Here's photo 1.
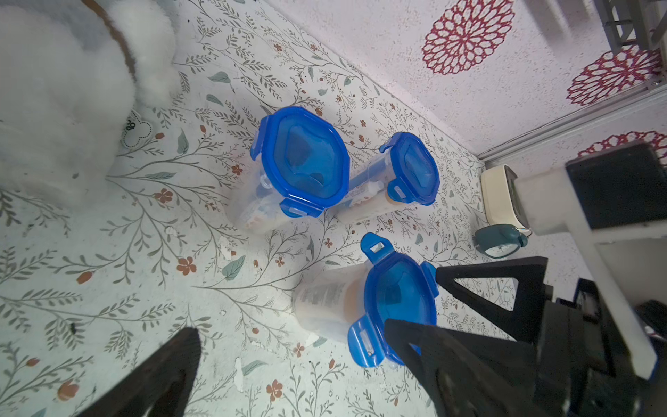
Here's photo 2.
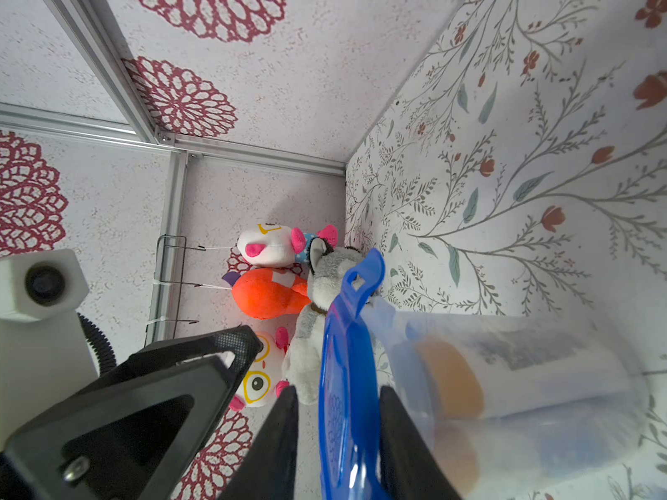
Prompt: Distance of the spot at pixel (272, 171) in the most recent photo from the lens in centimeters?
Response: 68.8cm

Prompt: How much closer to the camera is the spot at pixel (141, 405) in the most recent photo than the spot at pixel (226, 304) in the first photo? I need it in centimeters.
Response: 14.9cm

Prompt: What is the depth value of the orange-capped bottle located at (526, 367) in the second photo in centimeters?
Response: 12.2cm

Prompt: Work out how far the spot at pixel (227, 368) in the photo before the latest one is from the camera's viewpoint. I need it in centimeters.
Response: 24.2cm

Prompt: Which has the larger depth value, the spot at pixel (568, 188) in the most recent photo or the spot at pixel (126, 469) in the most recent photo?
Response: The spot at pixel (568, 188) in the most recent photo

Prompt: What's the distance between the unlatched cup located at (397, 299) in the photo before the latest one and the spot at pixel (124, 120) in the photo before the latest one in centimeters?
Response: 29.1cm

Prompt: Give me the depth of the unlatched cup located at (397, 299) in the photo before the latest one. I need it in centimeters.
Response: 19.4cm

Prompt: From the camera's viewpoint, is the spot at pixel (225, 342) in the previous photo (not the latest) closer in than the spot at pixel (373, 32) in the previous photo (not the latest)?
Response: Yes

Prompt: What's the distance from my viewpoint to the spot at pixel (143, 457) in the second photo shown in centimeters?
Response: 11.3cm

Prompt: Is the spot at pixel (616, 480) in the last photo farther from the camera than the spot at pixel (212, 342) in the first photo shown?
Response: No

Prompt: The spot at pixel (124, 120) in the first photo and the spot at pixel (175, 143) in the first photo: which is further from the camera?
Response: The spot at pixel (175, 143) in the first photo

